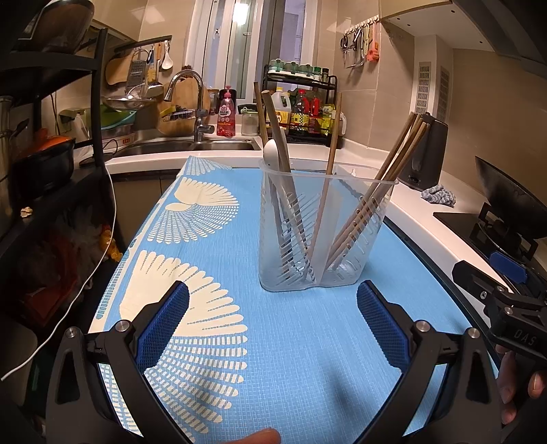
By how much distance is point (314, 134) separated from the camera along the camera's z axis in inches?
41.19

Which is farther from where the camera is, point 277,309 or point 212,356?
point 277,309

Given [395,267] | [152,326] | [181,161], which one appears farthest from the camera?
[181,161]

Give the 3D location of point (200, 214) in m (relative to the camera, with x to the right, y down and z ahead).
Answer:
(-0.141, -0.014, 0.388)

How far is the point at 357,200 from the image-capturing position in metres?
0.206

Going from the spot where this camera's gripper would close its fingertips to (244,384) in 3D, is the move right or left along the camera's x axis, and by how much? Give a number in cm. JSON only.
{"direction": "left", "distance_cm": 2.6}

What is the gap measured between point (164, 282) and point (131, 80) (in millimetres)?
1245

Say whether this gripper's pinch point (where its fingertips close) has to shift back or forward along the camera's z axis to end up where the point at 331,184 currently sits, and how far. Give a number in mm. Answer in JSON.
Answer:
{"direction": "forward", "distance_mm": 62}

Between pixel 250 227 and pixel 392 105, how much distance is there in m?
0.847

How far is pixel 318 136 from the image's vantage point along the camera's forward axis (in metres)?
1.044

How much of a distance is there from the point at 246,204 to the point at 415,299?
1.212 feet

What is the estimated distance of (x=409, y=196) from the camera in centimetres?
47.4

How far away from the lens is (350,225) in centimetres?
22.4

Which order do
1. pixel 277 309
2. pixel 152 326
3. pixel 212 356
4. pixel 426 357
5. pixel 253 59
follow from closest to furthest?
pixel 426 357 < pixel 152 326 < pixel 212 356 < pixel 277 309 < pixel 253 59

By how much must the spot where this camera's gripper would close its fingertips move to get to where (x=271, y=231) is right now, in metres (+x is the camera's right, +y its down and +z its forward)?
(-0.002, -0.026, 0.087)

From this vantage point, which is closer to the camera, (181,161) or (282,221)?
(282,221)

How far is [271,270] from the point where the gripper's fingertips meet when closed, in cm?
11.4

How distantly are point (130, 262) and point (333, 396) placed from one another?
0.292 meters

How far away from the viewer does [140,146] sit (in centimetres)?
88.5

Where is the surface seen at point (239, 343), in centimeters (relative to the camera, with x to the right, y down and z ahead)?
(-3.5, 12.3, 18.5)

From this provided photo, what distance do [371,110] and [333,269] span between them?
0.808 metres

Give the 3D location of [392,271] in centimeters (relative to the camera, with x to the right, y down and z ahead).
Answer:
(19.3, 8.0, 29.6)

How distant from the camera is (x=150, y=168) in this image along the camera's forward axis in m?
0.584

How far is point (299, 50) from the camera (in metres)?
0.985

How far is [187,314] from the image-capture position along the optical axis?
20.4 cm

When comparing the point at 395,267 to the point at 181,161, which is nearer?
the point at 395,267

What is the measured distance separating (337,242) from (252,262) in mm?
125
